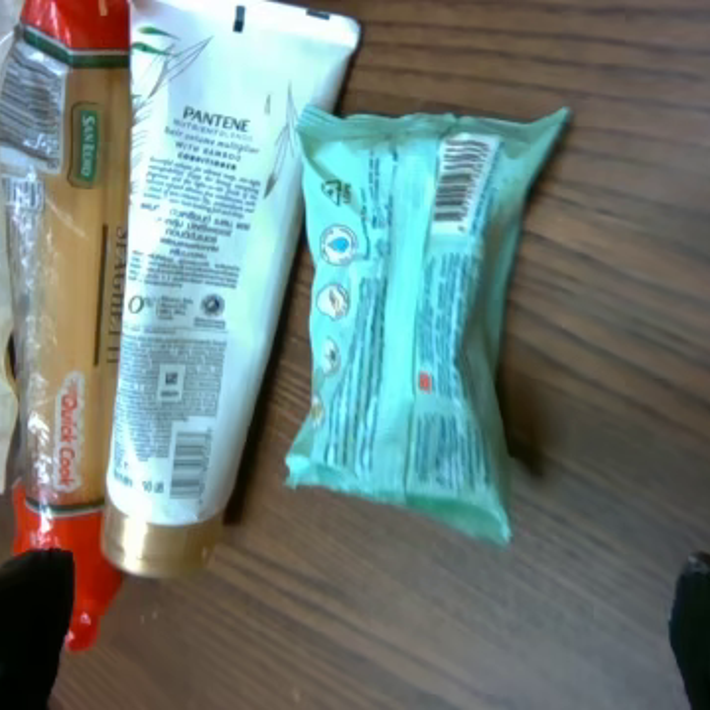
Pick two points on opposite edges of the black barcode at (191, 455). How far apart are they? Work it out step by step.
Actual size: about 2.5 cm
Endpoints: (187, 497), (194, 432)
Apparent size = sqrt((194 - 187)^2 + (497 - 432)^2) = 65 px
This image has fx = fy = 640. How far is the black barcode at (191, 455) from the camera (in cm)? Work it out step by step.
Distance = focal length * actual size / apparent size = 640 * 2.5 / 65 = 24.6 cm
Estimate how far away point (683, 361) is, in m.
0.18
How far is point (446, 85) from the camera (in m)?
0.20
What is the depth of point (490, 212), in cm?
17.6
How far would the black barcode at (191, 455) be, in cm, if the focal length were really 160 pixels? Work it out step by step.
Distance = focal length * actual size / apparent size = 160 * 2.5 / 65 = 6.2 cm
